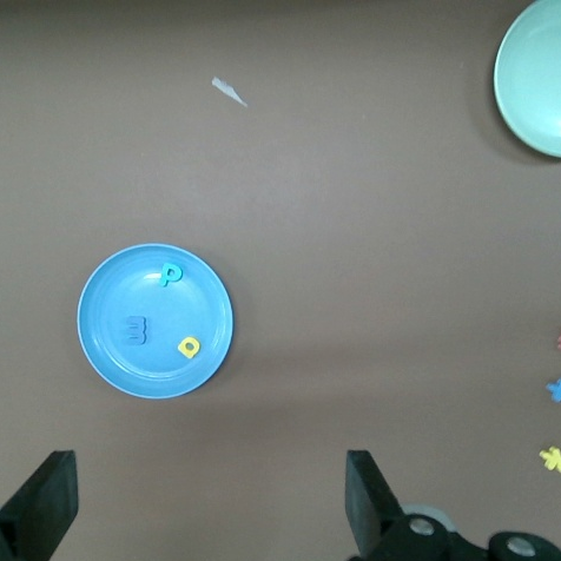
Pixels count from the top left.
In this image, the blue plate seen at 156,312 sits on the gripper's left.
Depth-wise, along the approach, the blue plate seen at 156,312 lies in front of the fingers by 43.0 cm.
